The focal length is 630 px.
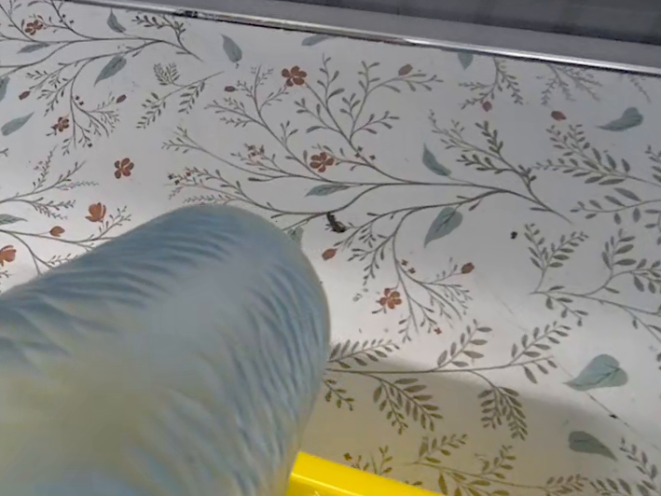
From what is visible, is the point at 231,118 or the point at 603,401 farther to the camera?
the point at 231,118

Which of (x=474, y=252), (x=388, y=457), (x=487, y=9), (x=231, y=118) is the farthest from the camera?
(x=487, y=9)

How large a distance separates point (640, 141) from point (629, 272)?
0.294ft

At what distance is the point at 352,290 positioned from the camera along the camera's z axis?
0.426 metres

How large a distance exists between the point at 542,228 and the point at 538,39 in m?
0.155

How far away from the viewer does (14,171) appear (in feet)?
1.492

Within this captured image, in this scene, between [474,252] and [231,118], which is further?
[231,118]

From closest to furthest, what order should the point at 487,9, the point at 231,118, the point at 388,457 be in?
the point at 388,457
the point at 231,118
the point at 487,9

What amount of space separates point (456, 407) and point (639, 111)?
229mm

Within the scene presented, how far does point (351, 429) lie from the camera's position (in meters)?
0.388

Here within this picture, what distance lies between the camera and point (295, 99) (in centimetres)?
48.9

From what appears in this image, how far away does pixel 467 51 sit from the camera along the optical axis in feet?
1.683

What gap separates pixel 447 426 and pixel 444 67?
24.6cm

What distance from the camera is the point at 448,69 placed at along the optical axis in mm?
504

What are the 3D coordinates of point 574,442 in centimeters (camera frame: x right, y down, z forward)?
(12.6, 10.2, 39.4)

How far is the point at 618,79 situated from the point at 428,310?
20.5 centimetres

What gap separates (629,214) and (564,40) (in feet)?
0.468

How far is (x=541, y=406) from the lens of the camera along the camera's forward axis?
15.81 inches

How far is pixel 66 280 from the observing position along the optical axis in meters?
0.120

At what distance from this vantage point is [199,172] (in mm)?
460

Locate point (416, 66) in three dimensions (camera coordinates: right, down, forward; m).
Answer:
(0.054, -0.124, 0.504)

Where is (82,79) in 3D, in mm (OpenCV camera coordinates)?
(-205, -132, 494)

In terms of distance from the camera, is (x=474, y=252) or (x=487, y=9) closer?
(x=474, y=252)
